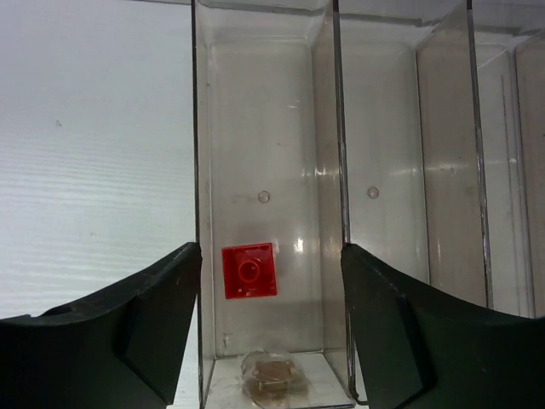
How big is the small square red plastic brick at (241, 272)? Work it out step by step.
Real size ≈ 3.2 cm
Opposite edges: (223, 274), (275, 269)
Size in pixels = √((275 - 223)² + (274 - 269)²) = 52 px
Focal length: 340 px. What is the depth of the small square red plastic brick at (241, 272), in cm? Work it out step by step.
Depth = focal length × real size / size in pixels = 340 × 3.2 / 52 = 20.9 cm
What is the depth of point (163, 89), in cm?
23.1
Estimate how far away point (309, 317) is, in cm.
23.1
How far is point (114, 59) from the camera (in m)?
0.229
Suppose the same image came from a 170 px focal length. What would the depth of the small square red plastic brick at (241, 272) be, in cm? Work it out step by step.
Depth = focal length × real size / size in pixels = 170 × 3.2 / 52 = 10.5 cm
